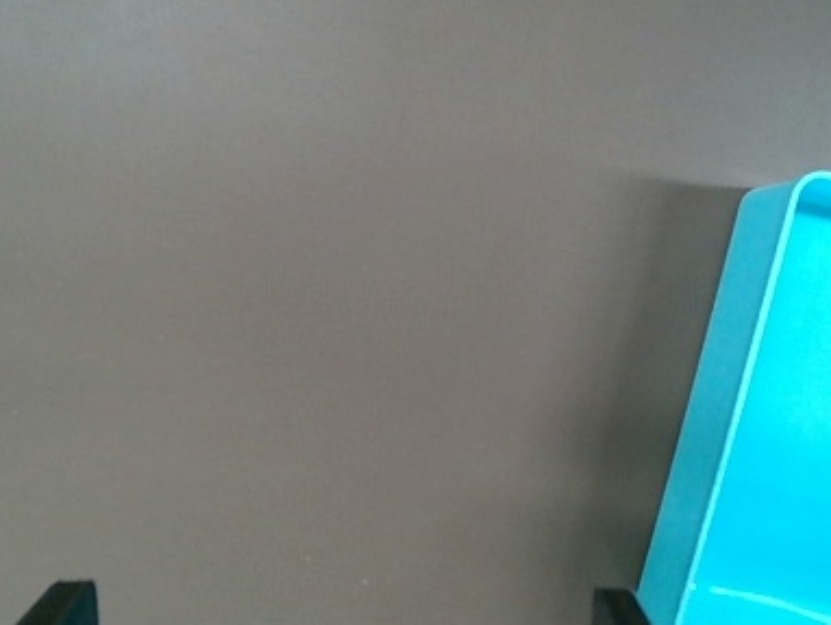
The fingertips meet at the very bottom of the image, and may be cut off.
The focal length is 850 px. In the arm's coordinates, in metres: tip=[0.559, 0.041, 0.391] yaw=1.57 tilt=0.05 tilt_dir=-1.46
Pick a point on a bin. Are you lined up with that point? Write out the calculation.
Bin: pixel (695, 447)
Going straight down, the gripper lands at: (413, 317)
Error right in the image: about 0.175 m
Error up in the image: about -0.078 m
Image right, in the arm's axes = (cos(yaw), sin(yaw)) = (cos(1.57), sin(1.57)) = (0.001, 1.000)
Image up, in the arm's axes = (-sin(yaw), cos(yaw)) = (-1.000, 0.001)
Move = error right * image right + error up * image up = 0.175 * (0.001, 1.000) + (-0.078) * (-1.000, 0.001) = (0.078, 0.175) m
Target = tip + move = (0.559, 0.041) + (0.078, 0.175) = (0.637, 0.216) m
Length of the move = sqrt(0.078^2 + 0.175^2) = 0.192 m
Lined up (within 0.02 m)? 0.192 >= 0.02, so no
